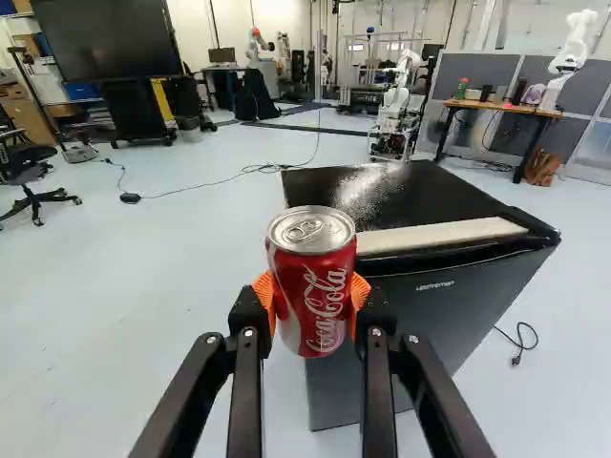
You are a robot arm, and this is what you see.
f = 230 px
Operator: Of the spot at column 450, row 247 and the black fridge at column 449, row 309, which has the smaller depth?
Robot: spot at column 450, row 247
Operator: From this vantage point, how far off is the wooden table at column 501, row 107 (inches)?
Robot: 92
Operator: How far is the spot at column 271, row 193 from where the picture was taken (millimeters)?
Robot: 2272
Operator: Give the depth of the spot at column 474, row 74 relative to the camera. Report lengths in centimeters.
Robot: 263
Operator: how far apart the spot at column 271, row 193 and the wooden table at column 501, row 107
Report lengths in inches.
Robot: 102
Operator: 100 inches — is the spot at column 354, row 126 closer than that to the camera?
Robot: no
